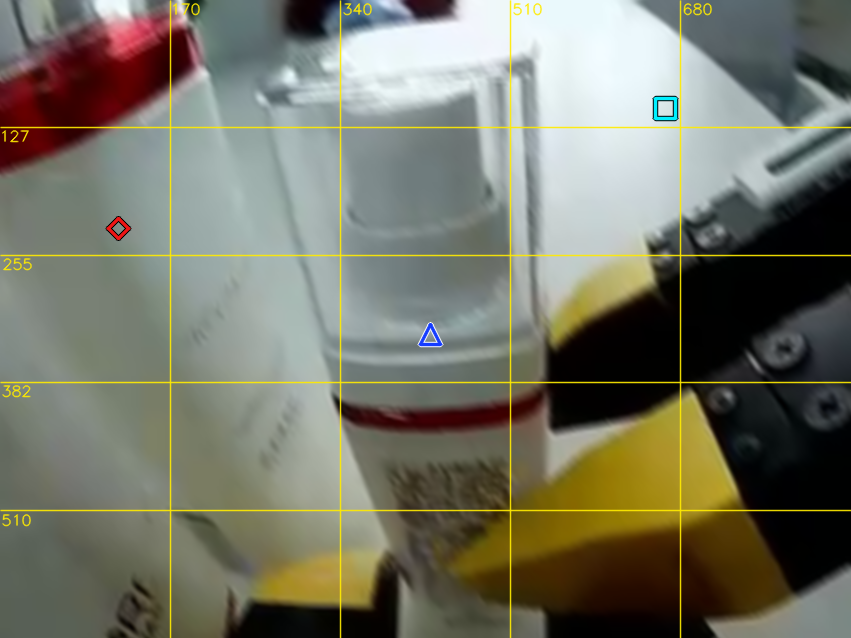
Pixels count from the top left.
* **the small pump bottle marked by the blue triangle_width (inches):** 1
